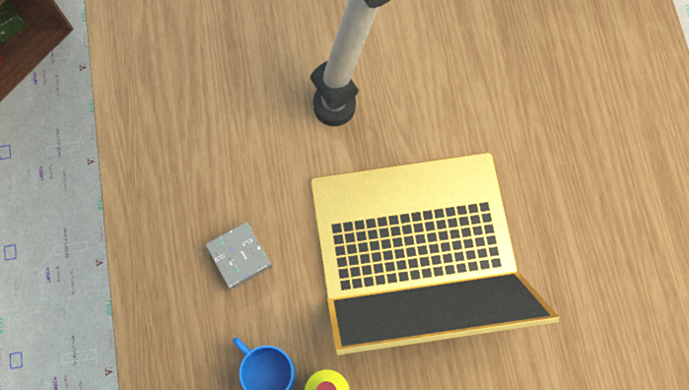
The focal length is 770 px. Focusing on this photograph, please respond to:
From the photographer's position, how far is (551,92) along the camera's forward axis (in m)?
1.358

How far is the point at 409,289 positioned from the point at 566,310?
255 millimetres

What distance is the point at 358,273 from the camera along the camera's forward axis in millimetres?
1257

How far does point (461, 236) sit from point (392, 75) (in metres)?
0.312

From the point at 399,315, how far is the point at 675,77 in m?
0.664

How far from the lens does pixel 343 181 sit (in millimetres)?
1299

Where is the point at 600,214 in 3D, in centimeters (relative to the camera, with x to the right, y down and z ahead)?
(42.5, 3.2, 130.0)

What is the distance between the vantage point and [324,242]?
1.271 metres

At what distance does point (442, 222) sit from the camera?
4.203 feet

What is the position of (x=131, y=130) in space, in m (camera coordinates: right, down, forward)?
(-0.370, -0.112, 1.333)

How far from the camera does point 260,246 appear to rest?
49.20 inches

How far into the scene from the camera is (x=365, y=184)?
1.298m

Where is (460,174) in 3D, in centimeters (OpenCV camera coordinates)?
(19.5, -3.4, 130.4)

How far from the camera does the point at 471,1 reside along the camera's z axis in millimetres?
1405

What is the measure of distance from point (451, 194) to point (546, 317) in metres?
0.291

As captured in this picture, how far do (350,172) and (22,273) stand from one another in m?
1.157

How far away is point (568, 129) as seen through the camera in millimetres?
1340

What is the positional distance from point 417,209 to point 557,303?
0.270 m
